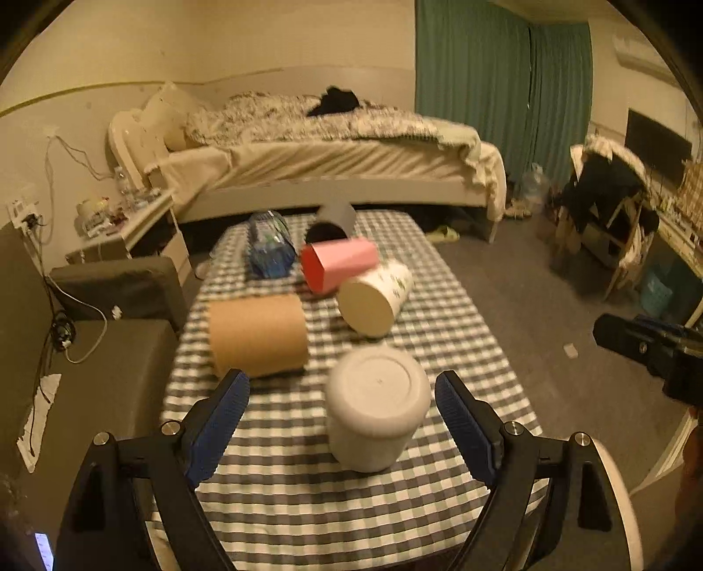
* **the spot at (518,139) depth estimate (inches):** 91.9
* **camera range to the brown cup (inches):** 8.8
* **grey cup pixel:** (334,222)
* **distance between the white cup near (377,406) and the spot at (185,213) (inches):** 55.5
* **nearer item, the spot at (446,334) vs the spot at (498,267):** spot at (446,334)
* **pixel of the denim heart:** No denim heart in this image.
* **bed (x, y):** (334,163)
